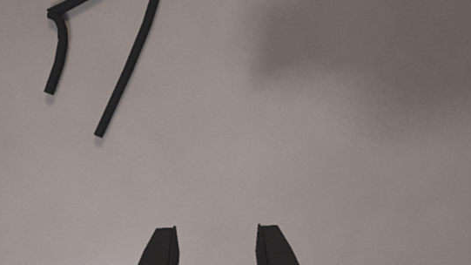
the point at (173, 35) offset left or right of the jaws (cm):
left by 2.3
fingertip-to-point at (116, 203) distance (cm):
9.7
the point at (173, 35) forward separation from fingertips along the approach axis (cm):
11.9
the point at (109, 241) fingertip range (cm):
10.2
